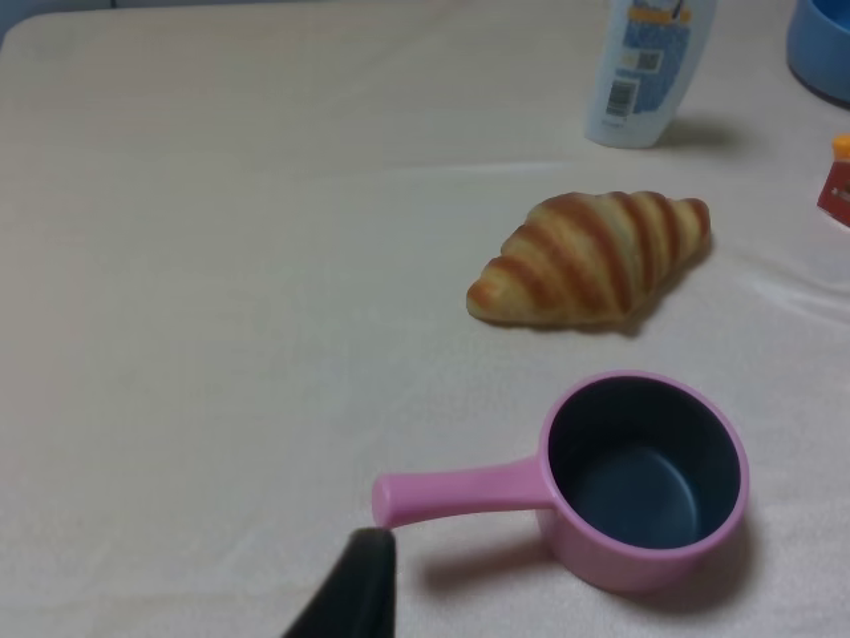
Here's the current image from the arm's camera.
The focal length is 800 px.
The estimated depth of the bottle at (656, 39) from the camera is 45 cm.
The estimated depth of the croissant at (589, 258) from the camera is 40 cm.
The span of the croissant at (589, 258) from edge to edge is 7 cm.
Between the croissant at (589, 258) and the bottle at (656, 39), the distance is 14 cm.
